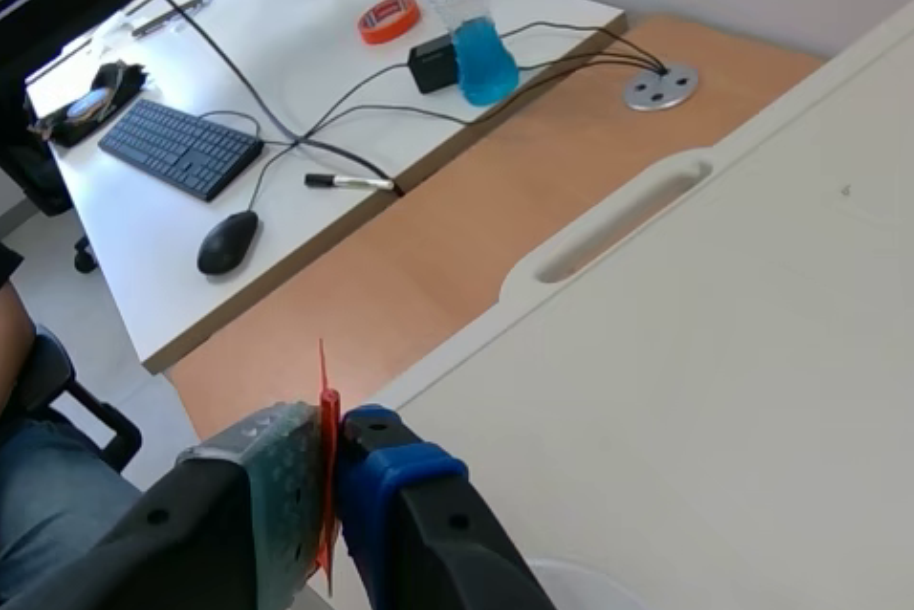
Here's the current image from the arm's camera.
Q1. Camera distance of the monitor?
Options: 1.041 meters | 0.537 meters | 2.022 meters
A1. 1.041 meters

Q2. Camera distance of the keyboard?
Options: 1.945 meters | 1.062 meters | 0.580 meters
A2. 1.062 meters

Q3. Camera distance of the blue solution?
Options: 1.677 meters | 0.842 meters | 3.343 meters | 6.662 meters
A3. 0.842 meters

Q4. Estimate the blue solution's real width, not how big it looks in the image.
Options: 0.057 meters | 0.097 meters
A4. 0.057 meters

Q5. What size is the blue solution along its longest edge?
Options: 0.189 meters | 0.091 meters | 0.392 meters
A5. 0.091 meters

